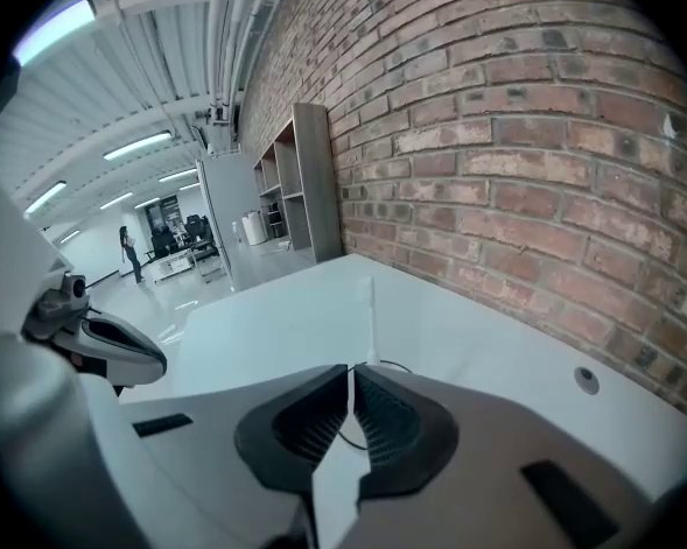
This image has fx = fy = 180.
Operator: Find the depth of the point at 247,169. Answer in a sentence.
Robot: Relative to the camera, the point at 247,169 sits at a depth of 136.1 centimeters.
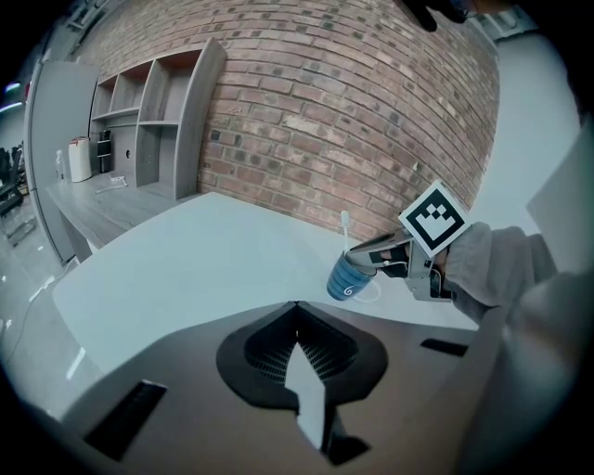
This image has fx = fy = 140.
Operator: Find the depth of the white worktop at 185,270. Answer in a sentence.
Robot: Relative to the camera, the white worktop at 185,270 sits at a depth of 21.4 centimeters.
